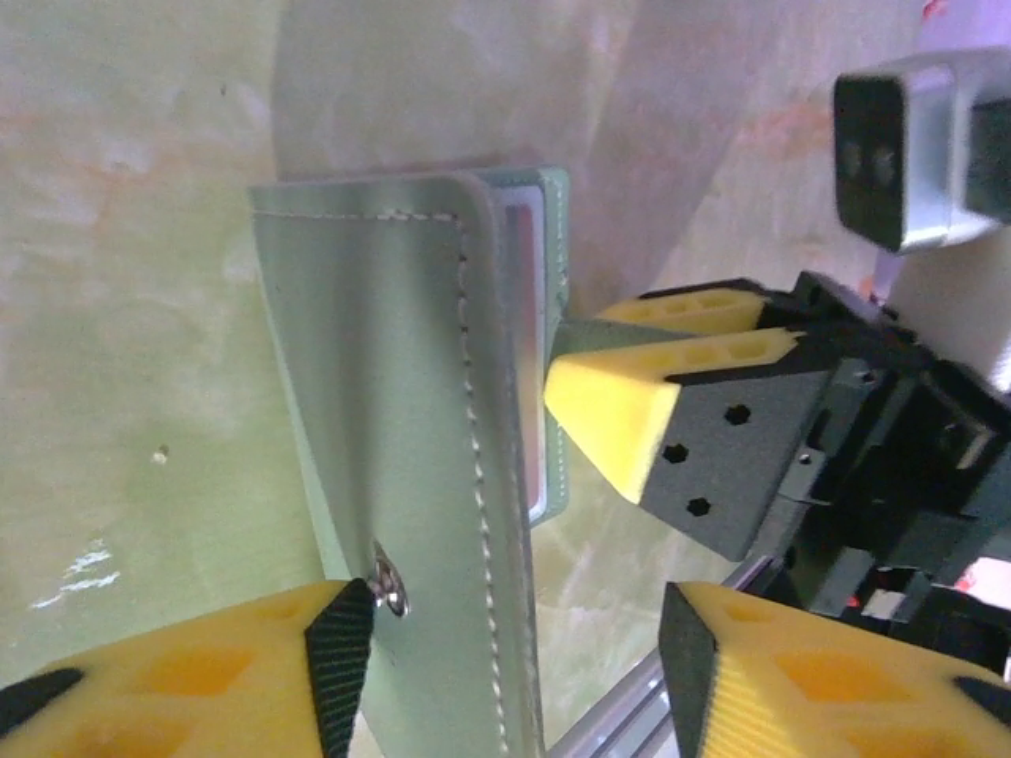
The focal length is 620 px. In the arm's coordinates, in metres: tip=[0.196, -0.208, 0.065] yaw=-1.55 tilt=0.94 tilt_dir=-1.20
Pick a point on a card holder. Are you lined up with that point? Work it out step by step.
Card holder: pixel (395, 409)
Where the gripper would land if lowered vertically: (343, 499)
Offset right in the image ≈ -0.009 m (as if seen from straight overhead; perspective puts the point's pixel right of the landing spot)
Offset up in the image ≈ 0.025 m
Image right, in the arm's axes = (cos(yaw), sin(yaw)) = (cos(-1.55), sin(-1.55)) = (0.021, -1.000)
Image up, in the arm's axes = (-sin(yaw), cos(yaw)) = (1.000, 0.021)
Move = offset right × image right + offset up × image up = -0.009 × (0.021, -1.000) + 0.025 × (1.000, 0.021) = (0.025, 0.010) m
Goal = tip + move = (0.196, -0.208) + (0.025, 0.010) = (0.221, -0.198) m
Distance to move = √(0.025² + 0.010²) = 0.027 m
Lined up (within 0.02 m)? 0.027 ≥ 0.02, so no
